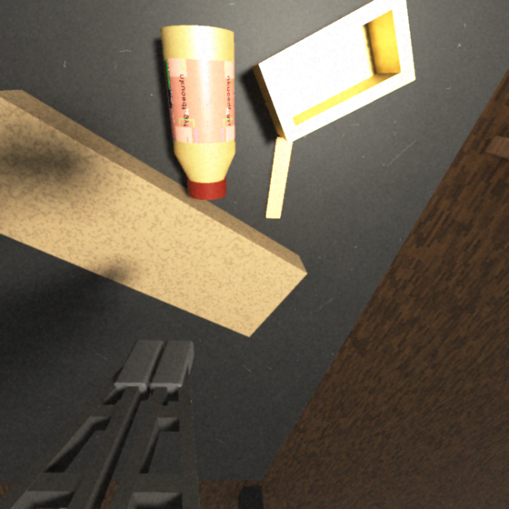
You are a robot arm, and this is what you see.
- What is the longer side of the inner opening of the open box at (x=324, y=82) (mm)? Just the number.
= 74
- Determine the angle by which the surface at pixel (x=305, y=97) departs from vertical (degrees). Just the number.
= 90
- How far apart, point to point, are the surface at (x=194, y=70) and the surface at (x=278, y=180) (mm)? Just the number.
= 108
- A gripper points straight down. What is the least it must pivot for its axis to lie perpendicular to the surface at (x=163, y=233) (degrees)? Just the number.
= 0
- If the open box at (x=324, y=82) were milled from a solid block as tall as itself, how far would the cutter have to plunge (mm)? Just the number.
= 33
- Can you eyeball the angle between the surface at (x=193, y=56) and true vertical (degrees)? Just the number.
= 83
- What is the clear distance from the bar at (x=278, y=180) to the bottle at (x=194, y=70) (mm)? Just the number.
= 37
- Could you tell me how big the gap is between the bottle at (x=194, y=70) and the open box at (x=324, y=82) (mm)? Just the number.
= 14
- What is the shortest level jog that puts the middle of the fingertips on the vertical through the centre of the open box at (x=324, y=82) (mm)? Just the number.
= 130
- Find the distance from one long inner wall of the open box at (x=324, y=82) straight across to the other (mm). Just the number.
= 34
